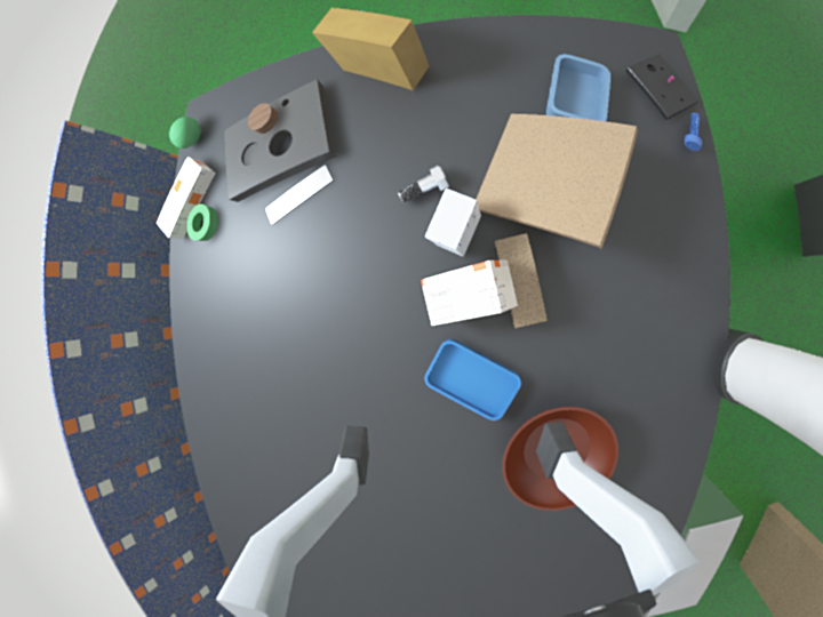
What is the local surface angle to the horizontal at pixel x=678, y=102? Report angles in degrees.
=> 1
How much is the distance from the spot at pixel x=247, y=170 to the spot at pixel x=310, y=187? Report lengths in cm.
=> 10.6
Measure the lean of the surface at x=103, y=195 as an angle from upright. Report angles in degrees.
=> 0
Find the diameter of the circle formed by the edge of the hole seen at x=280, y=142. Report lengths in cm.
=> 4.0
